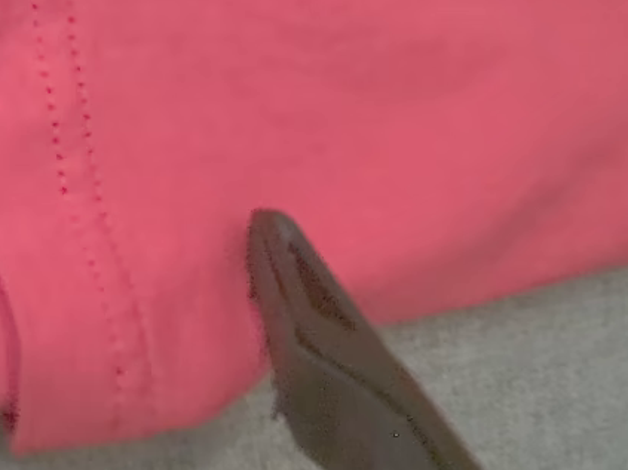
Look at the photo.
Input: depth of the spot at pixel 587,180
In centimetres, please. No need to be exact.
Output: 15 cm
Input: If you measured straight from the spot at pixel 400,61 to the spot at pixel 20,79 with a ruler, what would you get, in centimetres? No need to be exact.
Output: 7 cm
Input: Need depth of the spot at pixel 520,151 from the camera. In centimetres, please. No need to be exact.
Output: 14 cm
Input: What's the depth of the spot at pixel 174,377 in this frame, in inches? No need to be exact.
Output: 4 in
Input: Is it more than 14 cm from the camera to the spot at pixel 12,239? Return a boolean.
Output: false
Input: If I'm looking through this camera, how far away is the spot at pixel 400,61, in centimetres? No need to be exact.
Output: 13 cm
